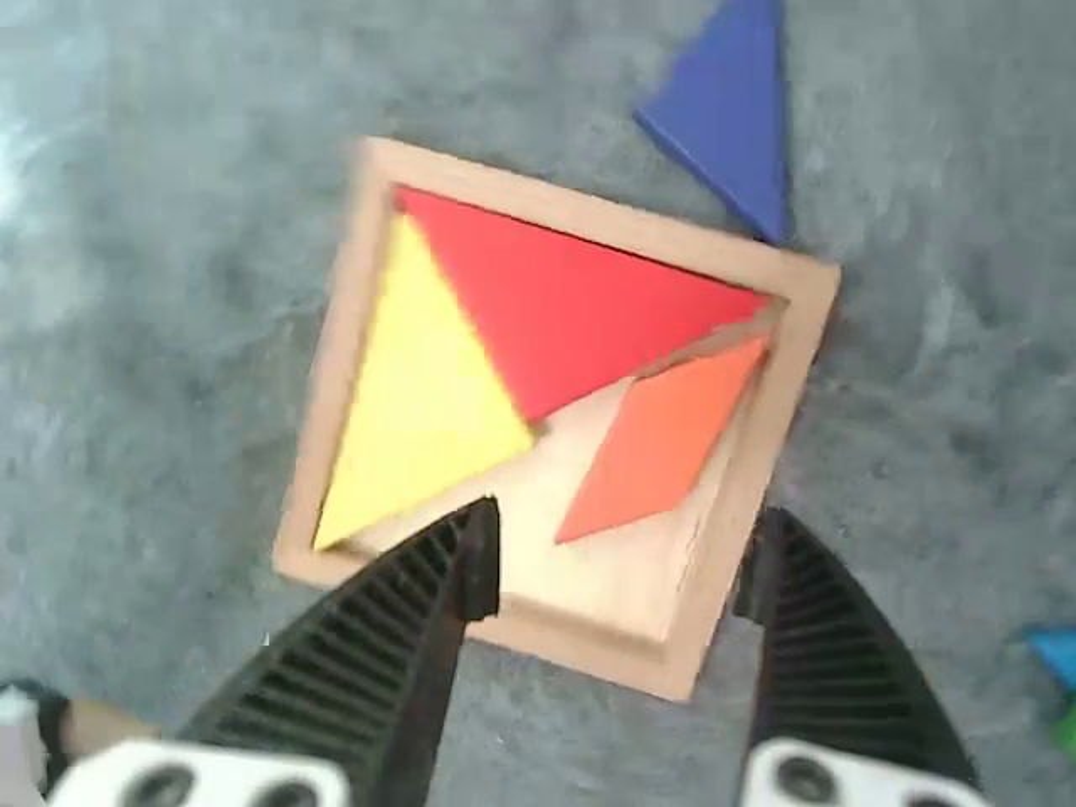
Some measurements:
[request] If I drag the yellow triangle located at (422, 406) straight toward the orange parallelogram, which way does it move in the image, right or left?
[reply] right
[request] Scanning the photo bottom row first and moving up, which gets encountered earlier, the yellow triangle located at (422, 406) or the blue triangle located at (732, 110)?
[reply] the yellow triangle
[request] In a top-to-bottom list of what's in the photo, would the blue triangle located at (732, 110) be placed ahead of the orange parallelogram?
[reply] yes
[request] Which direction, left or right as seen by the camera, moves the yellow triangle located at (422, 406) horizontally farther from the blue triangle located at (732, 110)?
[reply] left
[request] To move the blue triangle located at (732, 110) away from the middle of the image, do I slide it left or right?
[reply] right
